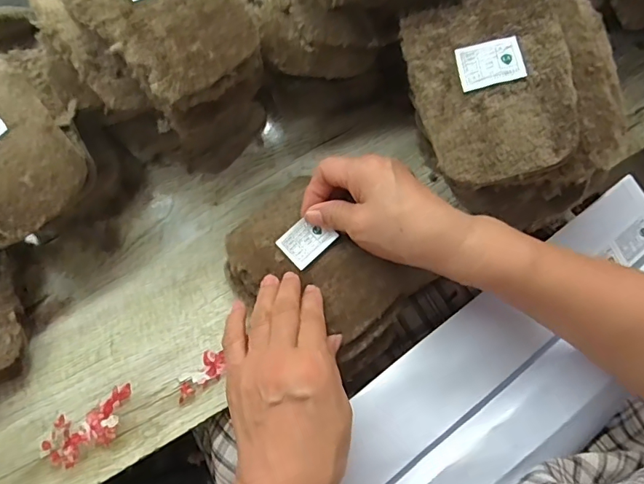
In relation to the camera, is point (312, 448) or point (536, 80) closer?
point (312, 448)

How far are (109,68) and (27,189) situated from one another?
10.0 cm

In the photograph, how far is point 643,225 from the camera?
0.392 m

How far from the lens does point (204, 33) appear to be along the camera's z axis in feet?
0.973

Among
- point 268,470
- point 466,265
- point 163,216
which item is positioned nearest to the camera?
point 268,470

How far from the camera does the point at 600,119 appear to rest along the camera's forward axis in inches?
12.42

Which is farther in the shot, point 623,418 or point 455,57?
point 623,418

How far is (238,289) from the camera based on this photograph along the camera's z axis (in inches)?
14.33

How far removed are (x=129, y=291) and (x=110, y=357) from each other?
0.052 metres

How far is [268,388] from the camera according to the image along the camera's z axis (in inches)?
10.90

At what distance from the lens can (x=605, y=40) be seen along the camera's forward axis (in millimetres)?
330

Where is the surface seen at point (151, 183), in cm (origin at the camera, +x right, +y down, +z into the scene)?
(-14.5, -5.0, 39.1)

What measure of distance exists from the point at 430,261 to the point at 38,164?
27.1cm

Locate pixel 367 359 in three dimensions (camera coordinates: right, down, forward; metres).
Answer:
(0.034, 0.089, 0.354)

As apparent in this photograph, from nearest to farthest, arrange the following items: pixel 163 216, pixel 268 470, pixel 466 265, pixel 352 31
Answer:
pixel 268 470
pixel 466 265
pixel 352 31
pixel 163 216

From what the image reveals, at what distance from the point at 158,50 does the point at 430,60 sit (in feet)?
0.584

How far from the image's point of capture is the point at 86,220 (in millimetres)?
371

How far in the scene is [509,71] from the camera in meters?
0.309

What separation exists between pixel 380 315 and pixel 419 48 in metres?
0.189

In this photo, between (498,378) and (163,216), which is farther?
(163,216)

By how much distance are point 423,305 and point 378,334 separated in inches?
2.50

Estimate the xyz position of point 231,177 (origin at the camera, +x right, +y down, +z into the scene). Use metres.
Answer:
(-0.079, -0.056, 0.401)

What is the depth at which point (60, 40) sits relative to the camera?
316 mm
